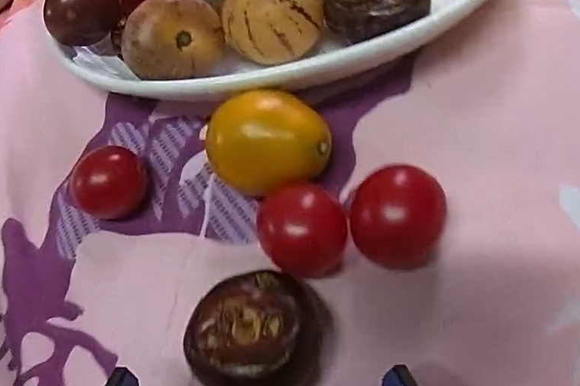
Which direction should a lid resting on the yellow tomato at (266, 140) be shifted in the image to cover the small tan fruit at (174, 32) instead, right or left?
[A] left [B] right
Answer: A
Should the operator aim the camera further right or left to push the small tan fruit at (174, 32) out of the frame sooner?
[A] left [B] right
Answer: B
